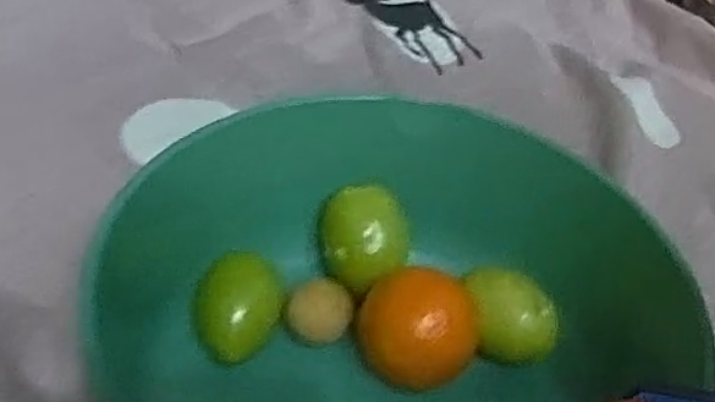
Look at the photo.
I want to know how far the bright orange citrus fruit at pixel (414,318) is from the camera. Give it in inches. It's roughly 10.5in from the lens.
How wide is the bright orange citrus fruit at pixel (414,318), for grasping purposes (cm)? Approximately 4.6cm.
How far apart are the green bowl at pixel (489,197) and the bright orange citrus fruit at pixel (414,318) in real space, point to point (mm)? About 74mm.
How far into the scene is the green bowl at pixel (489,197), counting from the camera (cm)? About 30.3cm from the camera.
